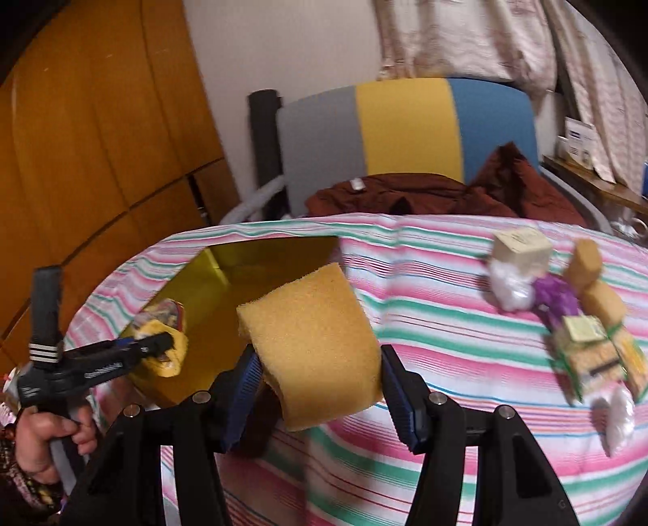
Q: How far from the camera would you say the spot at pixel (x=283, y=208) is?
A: From the viewpoint of this photo, the spot at pixel (x=283, y=208) is 113.6cm away.
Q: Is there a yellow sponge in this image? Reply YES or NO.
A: YES.
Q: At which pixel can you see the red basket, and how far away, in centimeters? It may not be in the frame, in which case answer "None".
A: None
